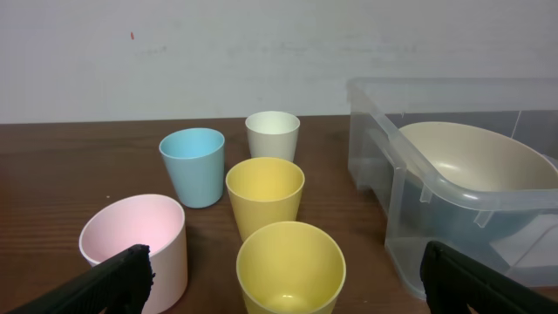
Would it be a mistake to describe the yellow cup at (264, 180) as being to the right of the pink cup at (144, 219) in this photo? Answer in JSON.
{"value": "no"}
If the pink cup at (144, 219) were in the middle of the frame, which direction, left or right, would the camera turn to put the yellow cup at (264, 180) there instead? Answer in JSON.
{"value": "right"}
